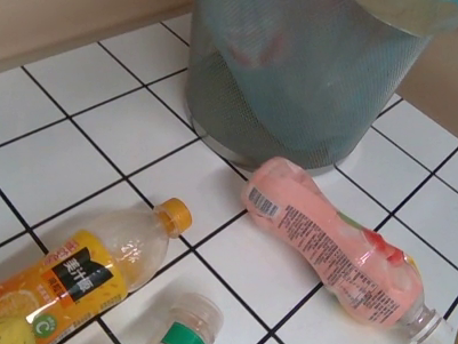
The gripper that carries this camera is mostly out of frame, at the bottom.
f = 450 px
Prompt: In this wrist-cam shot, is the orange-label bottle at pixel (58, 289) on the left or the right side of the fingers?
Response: left

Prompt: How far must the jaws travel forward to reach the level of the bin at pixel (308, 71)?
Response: 296mm

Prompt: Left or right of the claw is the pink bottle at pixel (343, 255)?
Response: right

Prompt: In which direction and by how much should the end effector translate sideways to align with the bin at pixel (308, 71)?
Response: right 54mm

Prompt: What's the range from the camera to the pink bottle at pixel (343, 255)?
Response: 368mm

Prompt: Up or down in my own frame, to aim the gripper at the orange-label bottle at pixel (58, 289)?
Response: down

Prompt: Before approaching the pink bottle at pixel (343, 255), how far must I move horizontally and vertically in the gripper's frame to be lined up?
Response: right 83mm, down 149mm

